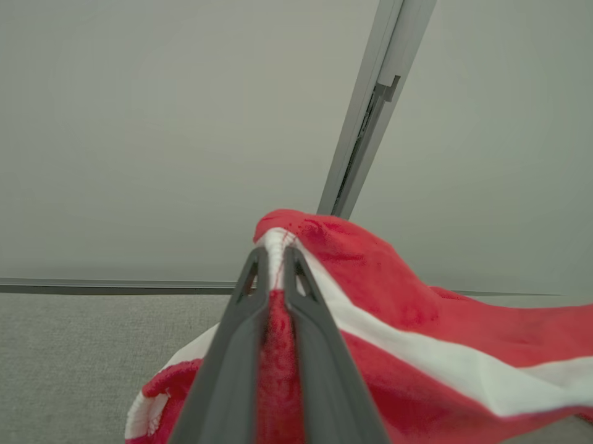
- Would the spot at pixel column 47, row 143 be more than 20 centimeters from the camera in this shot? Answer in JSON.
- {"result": true}
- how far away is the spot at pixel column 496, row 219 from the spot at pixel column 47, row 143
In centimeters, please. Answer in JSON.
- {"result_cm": 80.6}
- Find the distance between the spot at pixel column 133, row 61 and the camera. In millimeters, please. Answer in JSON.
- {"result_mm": 363}
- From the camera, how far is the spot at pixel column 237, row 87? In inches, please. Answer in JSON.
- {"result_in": 16.0}
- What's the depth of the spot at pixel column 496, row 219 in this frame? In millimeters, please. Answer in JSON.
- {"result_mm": 649}
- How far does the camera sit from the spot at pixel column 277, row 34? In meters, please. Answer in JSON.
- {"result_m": 0.381}
